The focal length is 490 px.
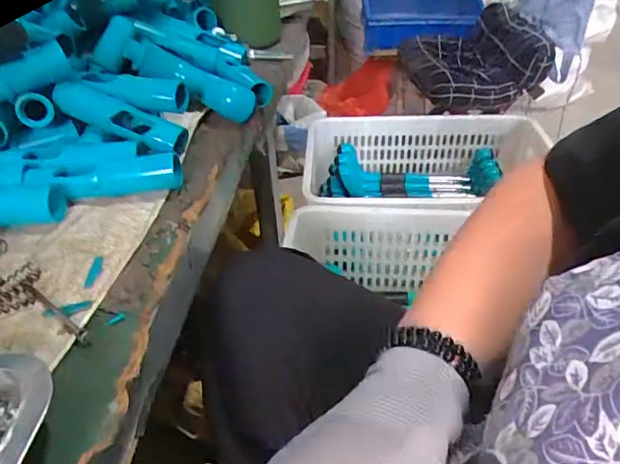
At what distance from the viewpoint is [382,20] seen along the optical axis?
158.9cm

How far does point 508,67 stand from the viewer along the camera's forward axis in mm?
1215

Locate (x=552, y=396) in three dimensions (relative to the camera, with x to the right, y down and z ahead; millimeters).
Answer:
(82, 55, 163)

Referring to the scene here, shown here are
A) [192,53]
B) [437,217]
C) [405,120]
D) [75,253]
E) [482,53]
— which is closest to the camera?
[75,253]

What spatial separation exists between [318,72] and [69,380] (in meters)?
1.96

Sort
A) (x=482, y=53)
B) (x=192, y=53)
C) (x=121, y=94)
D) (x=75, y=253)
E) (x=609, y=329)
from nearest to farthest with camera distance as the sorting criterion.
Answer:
(x=609, y=329)
(x=75, y=253)
(x=121, y=94)
(x=192, y=53)
(x=482, y=53)

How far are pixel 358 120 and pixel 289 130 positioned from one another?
34.3 centimetres

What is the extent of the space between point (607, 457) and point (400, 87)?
71.34 inches

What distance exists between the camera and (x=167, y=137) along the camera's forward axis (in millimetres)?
430

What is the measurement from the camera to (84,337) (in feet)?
0.95

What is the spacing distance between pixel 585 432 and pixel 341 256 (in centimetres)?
80.1

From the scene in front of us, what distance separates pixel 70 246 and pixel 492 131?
1.05m

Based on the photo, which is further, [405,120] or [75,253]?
[405,120]

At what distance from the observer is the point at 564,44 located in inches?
45.43

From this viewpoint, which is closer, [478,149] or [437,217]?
[437,217]

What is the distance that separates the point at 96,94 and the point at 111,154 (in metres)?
0.07

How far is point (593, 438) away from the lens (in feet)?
0.45

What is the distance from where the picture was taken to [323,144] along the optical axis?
119.3 cm

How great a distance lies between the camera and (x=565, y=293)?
18.9cm

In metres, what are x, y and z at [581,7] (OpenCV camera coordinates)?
(0.632, -0.524, 1.127)

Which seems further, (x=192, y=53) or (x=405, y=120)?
(x=405, y=120)

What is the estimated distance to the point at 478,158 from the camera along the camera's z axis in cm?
120.1

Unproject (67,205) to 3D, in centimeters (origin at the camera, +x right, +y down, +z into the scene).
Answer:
(-19.5, -2.1, 39.3)
